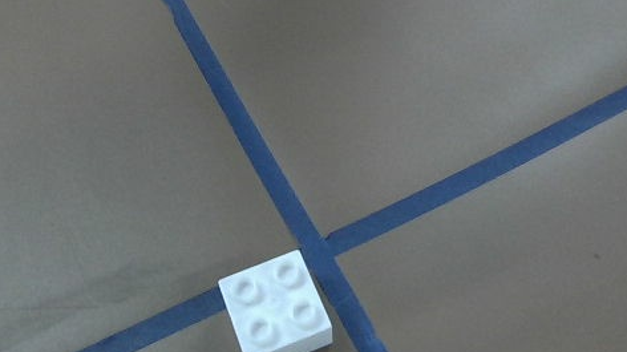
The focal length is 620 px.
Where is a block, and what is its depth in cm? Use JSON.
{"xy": [279, 319], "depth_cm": 21.3}
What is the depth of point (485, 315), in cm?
23.4
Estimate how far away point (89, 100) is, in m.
0.29
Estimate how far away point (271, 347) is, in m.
0.21
